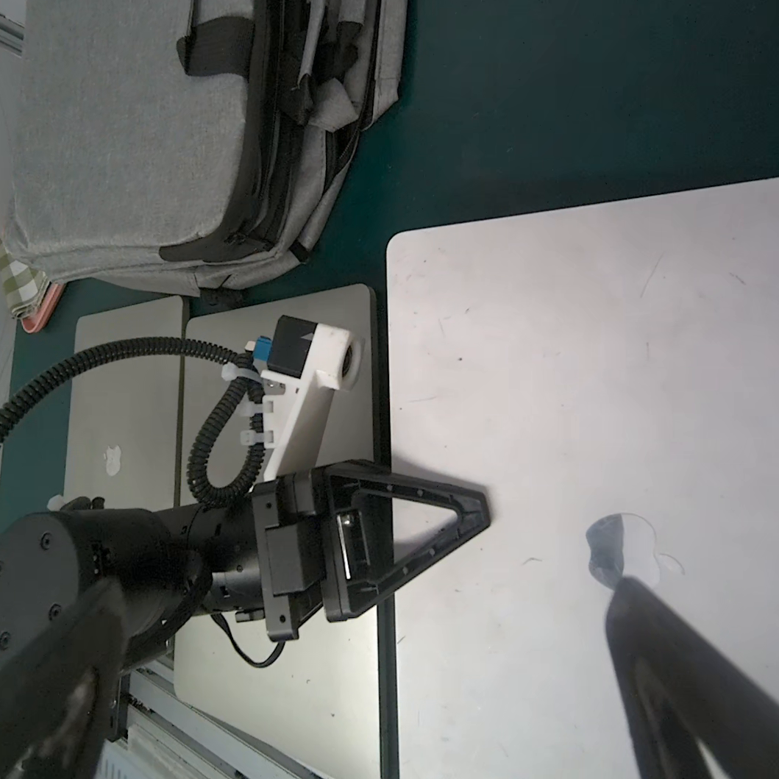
Calculate the end-effector-frame translation, excluding approach, that aligns the gripper with the black strap at x=213, y=49. left 9.9 centimetres, up 9.8 centimetres
Along the approach vector, what's the offset from the TCP to the black strap at x=213, y=49? 33.2 centimetres
